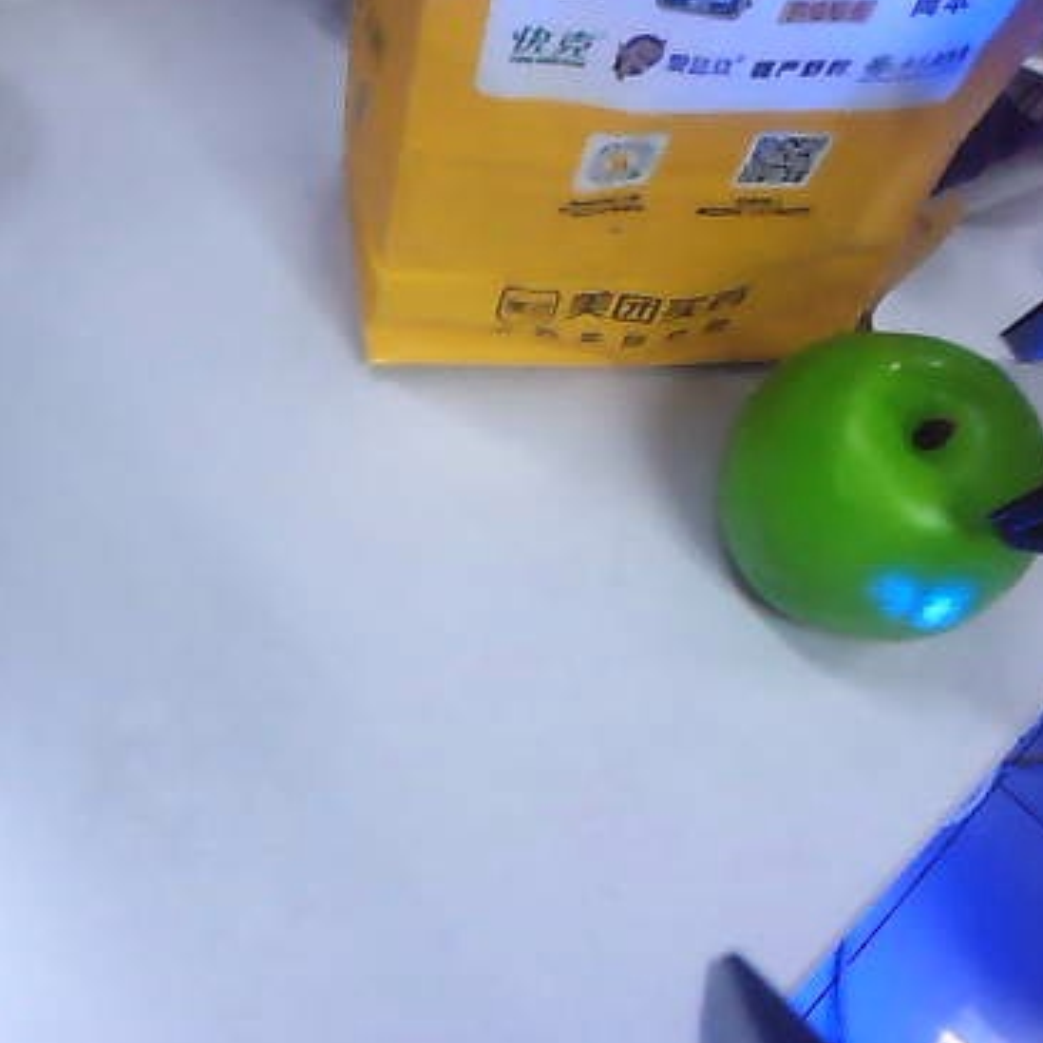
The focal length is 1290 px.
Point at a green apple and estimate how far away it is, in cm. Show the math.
Position in the image: (873, 451)
Endpoints: (842, 630), (925, 337)
Size in the image = sqrt((925 - 842)**2 + (630 - 337)**2) = 305 px
Real size ~ 7.7 cm
Depth = focal length * real size / size in the image = 1290 * 7.7 / 305 = 32.6 cm
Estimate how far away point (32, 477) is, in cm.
37.0
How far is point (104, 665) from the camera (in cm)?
34.2
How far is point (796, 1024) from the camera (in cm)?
8.6
